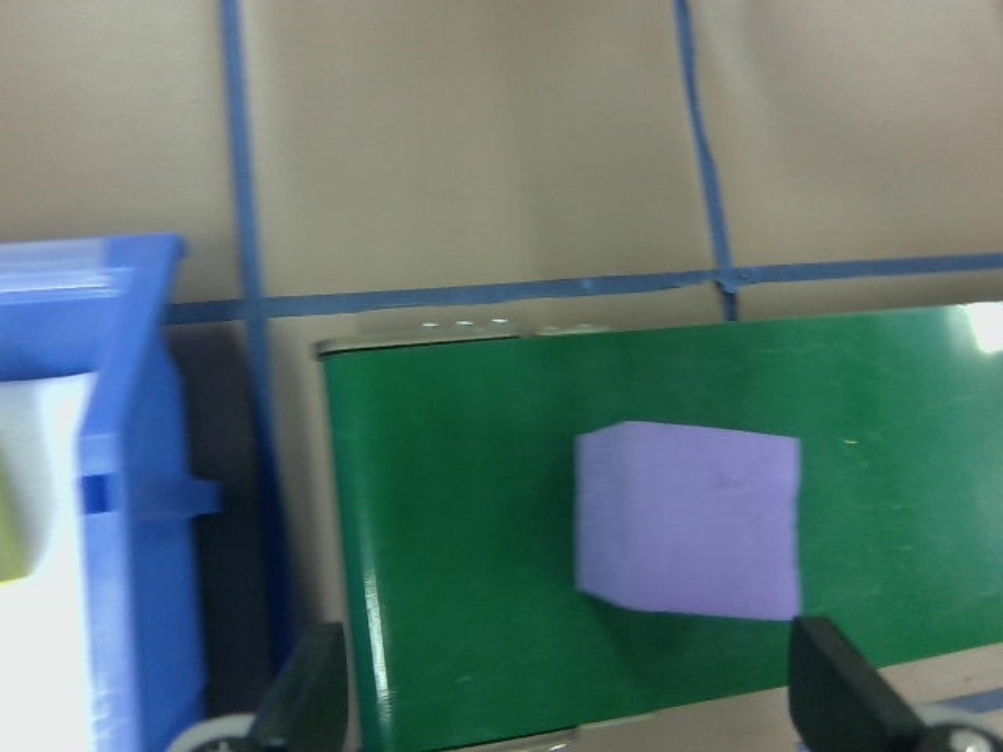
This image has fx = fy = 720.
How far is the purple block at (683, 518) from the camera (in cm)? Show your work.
Real size ≈ 8.2 cm
Edges: (577, 511), (796, 527)
Size in the image = sqrt((796 - 577)^2 + (527 - 511)^2) = 220 px
Depth = focal length * real size / size in the image = 720 * 8.2 / 220 = 26.8 cm
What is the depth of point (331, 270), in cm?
35.4
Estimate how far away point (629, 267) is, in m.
0.379
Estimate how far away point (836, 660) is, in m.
0.123
